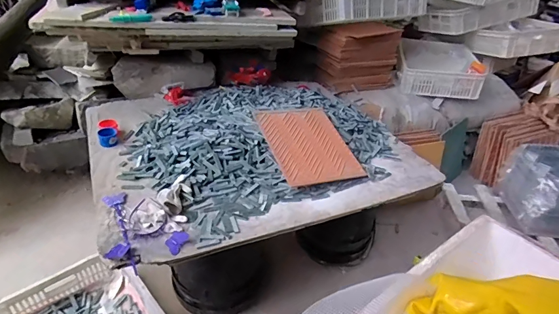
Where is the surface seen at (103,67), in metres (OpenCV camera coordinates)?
(-0.695, -0.354, 1.451)

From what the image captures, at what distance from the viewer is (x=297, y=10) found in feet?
5.119

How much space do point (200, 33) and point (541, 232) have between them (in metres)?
1.675

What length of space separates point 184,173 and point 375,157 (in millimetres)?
662

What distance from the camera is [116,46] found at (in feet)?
4.333

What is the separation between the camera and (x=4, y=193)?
5.205 feet

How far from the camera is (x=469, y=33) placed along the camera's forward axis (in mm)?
2501

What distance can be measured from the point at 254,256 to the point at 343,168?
1.430 feet

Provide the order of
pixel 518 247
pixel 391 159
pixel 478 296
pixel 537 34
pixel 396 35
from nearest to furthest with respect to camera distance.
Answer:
1. pixel 478 296
2. pixel 518 247
3. pixel 391 159
4. pixel 396 35
5. pixel 537 34

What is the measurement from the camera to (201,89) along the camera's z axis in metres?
1.578

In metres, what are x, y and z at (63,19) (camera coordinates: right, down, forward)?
(-0.660, -0.422, 1.128)

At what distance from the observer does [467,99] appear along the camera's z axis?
81.92 inches

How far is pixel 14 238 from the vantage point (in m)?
1.412

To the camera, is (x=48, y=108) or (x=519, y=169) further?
(x=519, y=169)

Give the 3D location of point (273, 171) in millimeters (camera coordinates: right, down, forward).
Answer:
(-18, 45, 1175)

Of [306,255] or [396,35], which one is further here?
[396,35]

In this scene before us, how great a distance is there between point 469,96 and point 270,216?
158.2cm

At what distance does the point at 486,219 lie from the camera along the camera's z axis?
95.8 centimetres

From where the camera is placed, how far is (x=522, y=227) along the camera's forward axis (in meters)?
1.657

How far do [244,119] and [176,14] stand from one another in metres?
0.417

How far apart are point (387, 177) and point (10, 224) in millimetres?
1465

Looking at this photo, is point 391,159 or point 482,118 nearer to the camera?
point 391,159

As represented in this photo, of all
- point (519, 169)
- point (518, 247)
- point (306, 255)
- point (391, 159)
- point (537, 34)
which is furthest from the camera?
point (537, 34)
